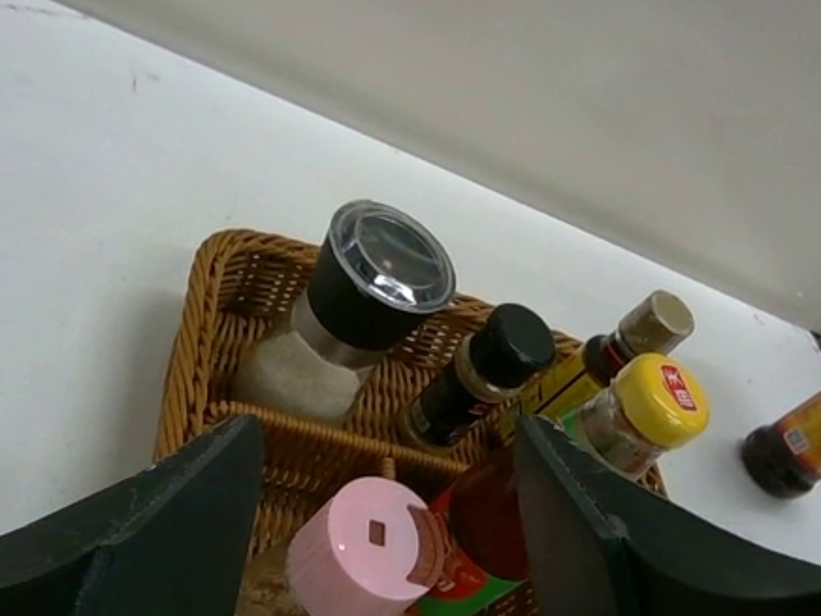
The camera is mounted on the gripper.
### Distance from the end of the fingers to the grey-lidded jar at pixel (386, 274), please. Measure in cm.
about 16.6 cm

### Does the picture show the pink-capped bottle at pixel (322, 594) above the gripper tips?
no

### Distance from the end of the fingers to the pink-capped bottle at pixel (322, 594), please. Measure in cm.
about 11.6 cm

